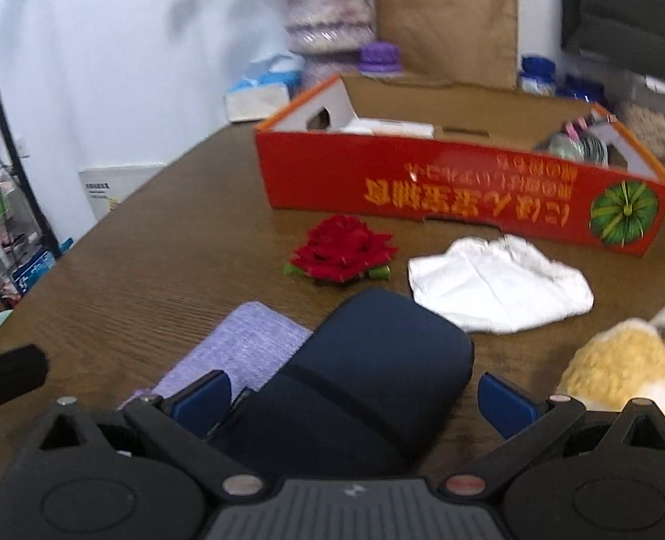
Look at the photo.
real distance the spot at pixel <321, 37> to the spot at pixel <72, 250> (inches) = 16.1
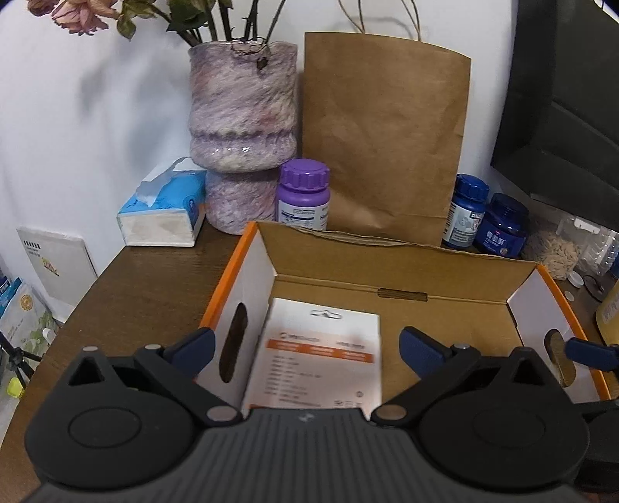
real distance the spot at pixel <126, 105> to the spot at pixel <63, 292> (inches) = 29.8
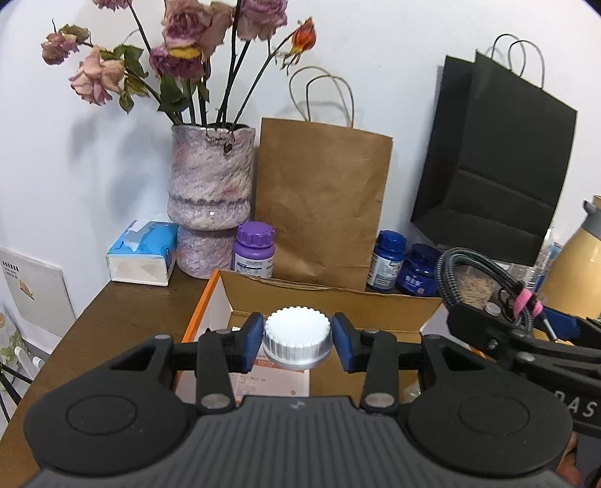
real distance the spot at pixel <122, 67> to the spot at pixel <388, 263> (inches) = 19.4
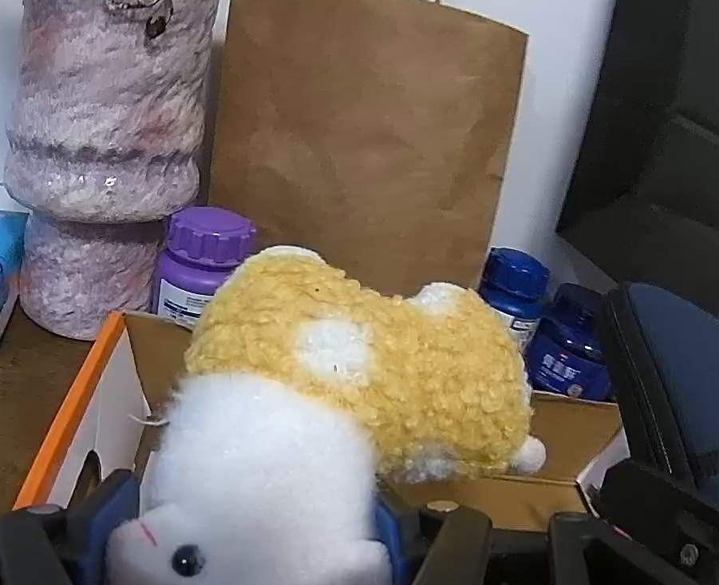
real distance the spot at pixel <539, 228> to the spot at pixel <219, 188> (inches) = 10.5
